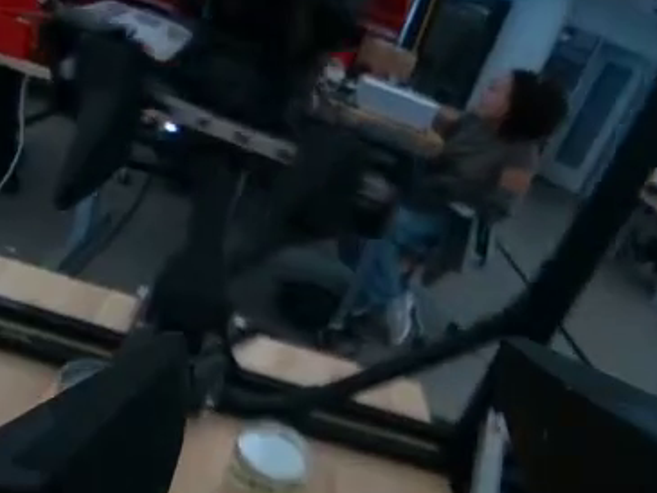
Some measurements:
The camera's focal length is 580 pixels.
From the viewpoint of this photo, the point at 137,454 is 0.08 m away.
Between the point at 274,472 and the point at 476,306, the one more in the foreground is the point at 274,472.
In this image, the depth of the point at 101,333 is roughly 0.69 m.
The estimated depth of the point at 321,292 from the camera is 2.69 m.
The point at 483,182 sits 2.49 m from the camera.
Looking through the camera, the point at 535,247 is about 4.38 m away.
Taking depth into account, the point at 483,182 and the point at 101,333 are 2.06 m apart.
